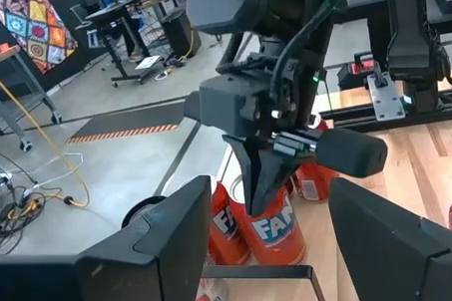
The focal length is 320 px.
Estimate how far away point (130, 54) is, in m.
4.717
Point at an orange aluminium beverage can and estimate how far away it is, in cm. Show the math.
Location: (270, 230)
Edge pixels: (240, 230), (292, 212)
Apparent span = sqrt((292 - 240)^2 + (230 - 212)^2) = 55 px
Physical span ≈ 6.1 cm
Depth = focal length * physical span / apparent span = 320 * 6.1 / 55 = 35.5 cm
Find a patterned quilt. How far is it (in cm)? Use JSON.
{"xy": [17, 1], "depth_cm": 482.8}
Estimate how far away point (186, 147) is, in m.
2.543
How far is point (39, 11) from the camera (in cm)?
509.3
